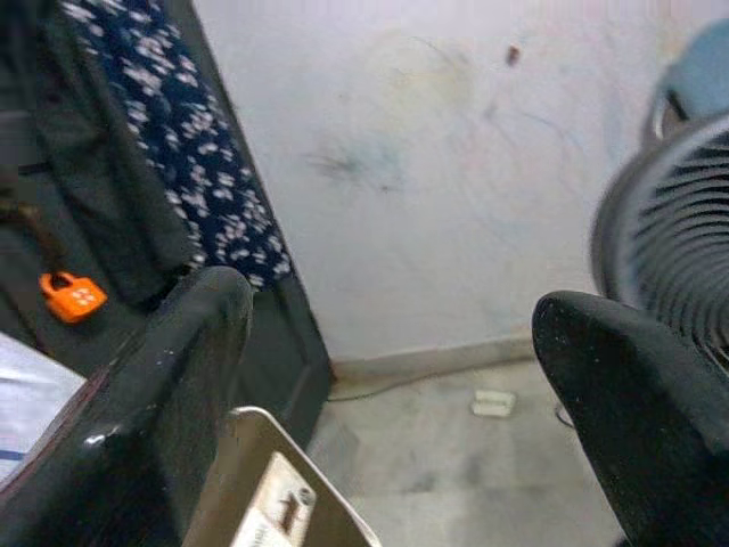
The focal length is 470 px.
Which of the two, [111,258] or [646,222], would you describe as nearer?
[646,222]

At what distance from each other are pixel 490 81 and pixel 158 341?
1.165 meters

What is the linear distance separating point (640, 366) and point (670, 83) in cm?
117.5

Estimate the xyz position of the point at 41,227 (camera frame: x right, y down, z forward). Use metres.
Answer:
(-0.459, -0.067, 0.646)

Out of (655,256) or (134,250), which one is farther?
(134,250)

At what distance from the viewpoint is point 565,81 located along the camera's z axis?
1.058m

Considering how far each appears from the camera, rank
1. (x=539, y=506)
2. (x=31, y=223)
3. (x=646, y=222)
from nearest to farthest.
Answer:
(x=646, y=222), (x=31, y=223), (x=539, y=506)

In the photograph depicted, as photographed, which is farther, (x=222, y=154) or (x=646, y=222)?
(x=222, y=154)

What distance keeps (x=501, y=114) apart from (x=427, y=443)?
0.823m

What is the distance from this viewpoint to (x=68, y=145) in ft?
2.274

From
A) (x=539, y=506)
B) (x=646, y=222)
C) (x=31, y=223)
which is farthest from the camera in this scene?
(x=539, y=506)

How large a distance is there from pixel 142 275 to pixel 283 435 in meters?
0.532

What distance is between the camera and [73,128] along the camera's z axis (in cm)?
69.6

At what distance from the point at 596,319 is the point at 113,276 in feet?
2.707

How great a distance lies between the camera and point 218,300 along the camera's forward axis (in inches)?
3.17

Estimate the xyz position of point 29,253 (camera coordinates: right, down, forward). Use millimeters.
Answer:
(-481, -30, 652)

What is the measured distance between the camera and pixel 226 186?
100.8 centimetres

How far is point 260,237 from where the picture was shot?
106.9 centimetres

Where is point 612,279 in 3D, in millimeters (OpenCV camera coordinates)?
(226, 5, 425)

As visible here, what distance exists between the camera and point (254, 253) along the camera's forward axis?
41.58 inches

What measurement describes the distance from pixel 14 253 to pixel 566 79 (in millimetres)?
1116

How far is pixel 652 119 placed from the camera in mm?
1031

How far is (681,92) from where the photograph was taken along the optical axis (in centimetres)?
95.8
